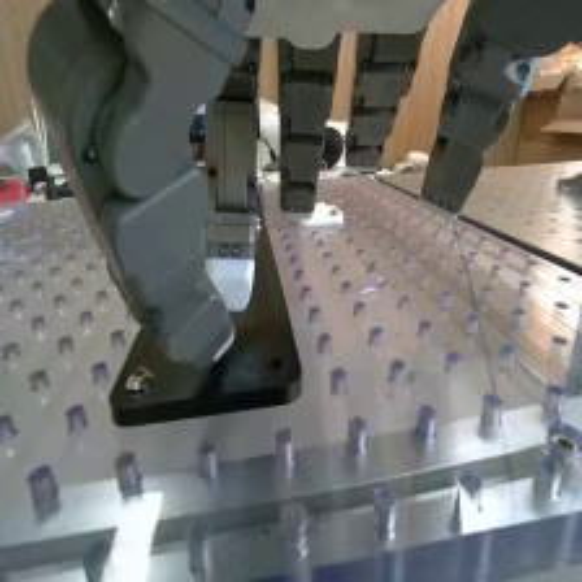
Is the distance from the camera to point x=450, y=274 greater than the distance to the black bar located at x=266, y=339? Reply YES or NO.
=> YES
